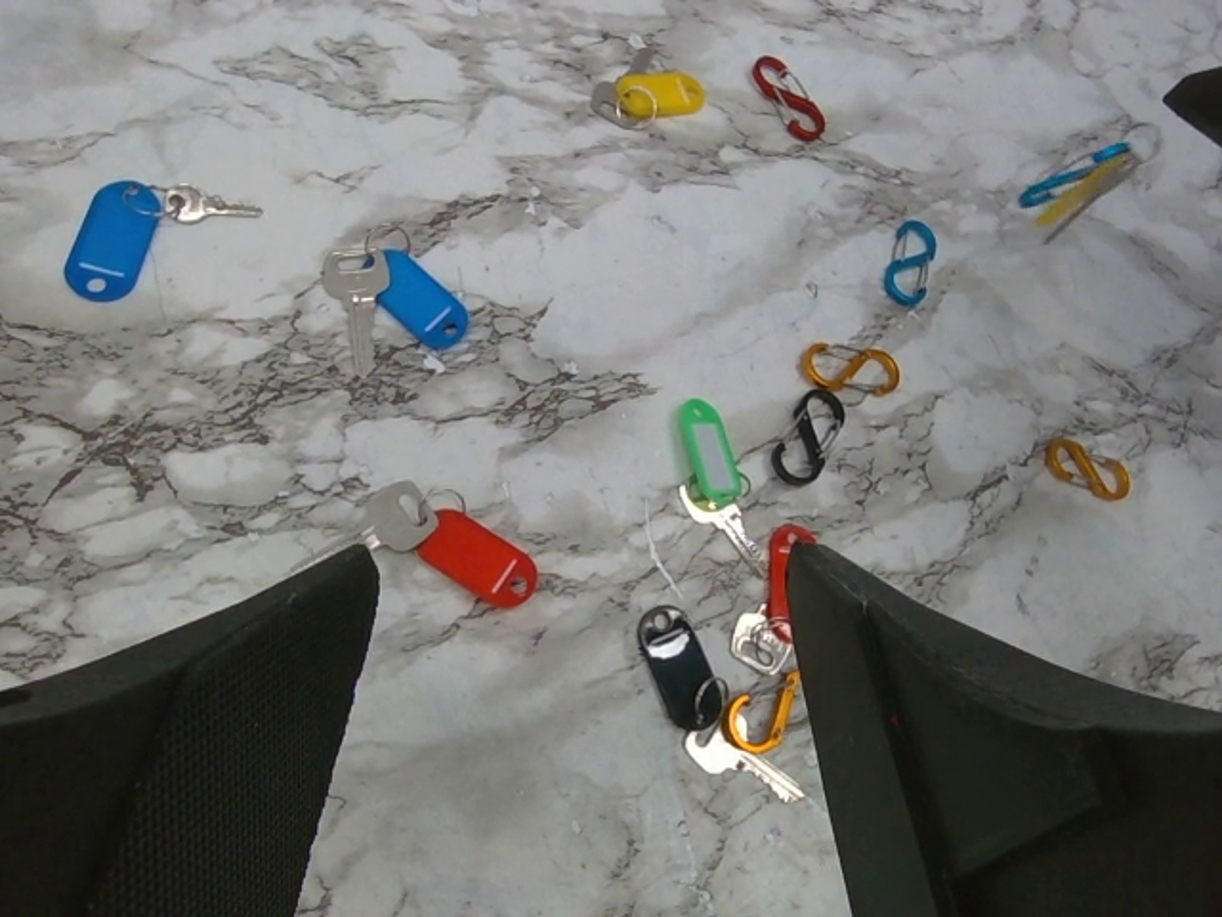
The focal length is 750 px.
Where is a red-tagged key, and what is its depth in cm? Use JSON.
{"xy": [468, 553], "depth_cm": 27.0}
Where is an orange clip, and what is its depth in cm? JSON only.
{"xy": [1089, 463], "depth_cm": 38.0}
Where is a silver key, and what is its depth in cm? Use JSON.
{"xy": [354, 272], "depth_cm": 29.0}
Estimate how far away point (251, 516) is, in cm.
25.8
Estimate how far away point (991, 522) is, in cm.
35.5
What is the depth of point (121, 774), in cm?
7.0
